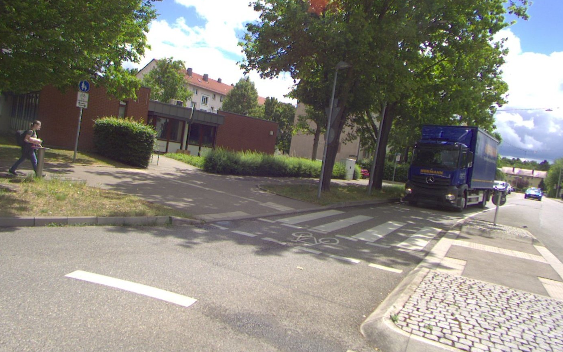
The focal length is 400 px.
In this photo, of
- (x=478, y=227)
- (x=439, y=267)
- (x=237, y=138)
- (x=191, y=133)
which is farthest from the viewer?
(x=191, y=133)

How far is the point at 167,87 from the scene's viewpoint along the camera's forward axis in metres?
52.7

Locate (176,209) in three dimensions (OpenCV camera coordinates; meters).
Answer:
(-2.44, 0.75, 9.05)

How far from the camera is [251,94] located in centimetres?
6513

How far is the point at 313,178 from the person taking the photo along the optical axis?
28.2 meters

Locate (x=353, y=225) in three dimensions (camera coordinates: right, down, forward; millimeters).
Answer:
(1904, 1293, 11054)

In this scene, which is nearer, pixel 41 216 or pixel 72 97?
pixel 41 216

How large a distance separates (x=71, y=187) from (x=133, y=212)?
2.67 metres

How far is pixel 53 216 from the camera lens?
20.7 ft

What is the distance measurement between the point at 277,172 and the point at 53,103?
41.5ft

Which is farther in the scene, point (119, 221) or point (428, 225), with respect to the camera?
point (428, 225)

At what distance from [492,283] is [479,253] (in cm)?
252

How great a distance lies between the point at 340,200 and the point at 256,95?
174 feet

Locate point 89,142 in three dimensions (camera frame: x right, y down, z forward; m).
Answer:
(-9.85, -1.63, 19.61)

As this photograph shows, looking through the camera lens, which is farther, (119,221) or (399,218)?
(399,218)

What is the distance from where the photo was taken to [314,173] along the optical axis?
93.6ft

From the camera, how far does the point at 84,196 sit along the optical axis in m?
8.67

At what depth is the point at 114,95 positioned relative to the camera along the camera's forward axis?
54.0ft

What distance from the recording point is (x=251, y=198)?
1299 centimetres

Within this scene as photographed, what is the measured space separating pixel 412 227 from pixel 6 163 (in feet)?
41.0

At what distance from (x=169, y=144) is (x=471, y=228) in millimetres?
19562

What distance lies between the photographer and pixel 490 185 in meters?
24.7

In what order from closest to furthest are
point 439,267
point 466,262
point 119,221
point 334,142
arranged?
point 119,221, point 439,267, point 466,262, point 334,142
